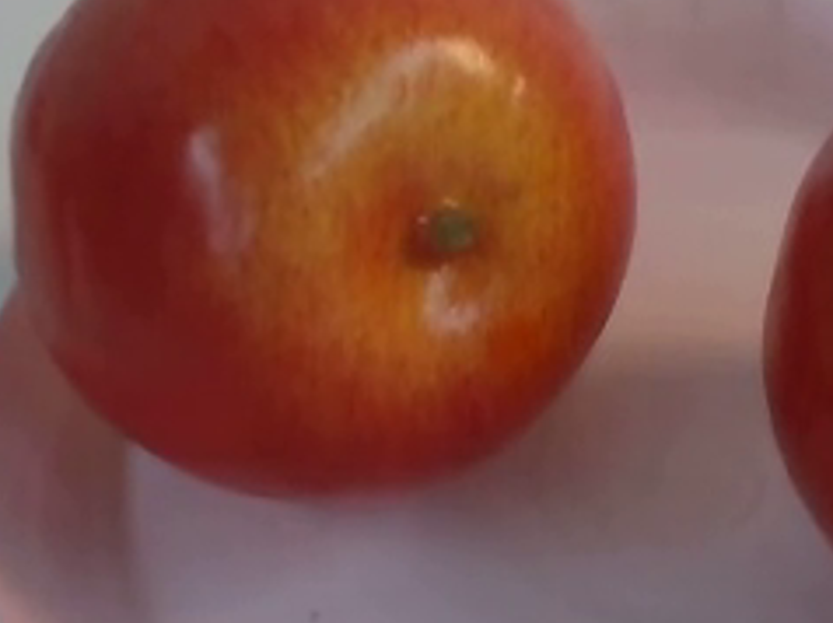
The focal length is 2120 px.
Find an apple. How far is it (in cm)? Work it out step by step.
Pixel: (323, 141)
Edges: (15, 185), (631, 185)
Size in the image = 631 - 15 = 616 px
True size ≈ 7.0 cm
Distance from the camera = focal length * true size / size in the image = 2120 * 7.0 / 616 = 24.1 cm
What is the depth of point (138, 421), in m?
0.243
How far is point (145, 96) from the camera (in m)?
0.228
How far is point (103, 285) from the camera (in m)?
0.233
